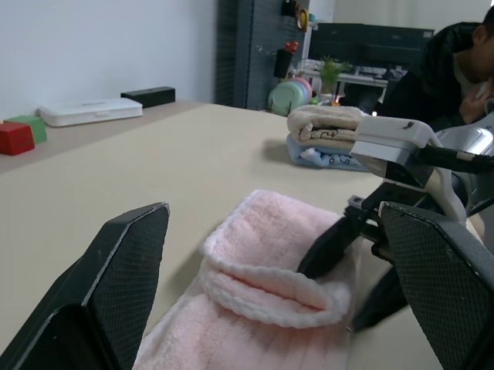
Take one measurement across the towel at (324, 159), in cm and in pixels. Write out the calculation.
Physical span ≈ 3.5 cm
Endpoints: (323, 167), (328, 147)
Span in the image = sqrt((328 - 323)^2 + (167 - 147)^2) = 21 px
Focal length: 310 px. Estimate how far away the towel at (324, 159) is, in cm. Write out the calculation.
Depth = focal length * physical span / span in the image = 310 * 3.5 / 21 = 51.7 cm
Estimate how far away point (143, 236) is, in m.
0.081
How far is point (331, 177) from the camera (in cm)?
47.7
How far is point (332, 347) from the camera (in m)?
0.197
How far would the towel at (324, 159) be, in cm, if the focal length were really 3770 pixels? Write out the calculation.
Depth = focal length * physical span / span in the image = 3770 * 3.5 / 21 = 628.3 cm
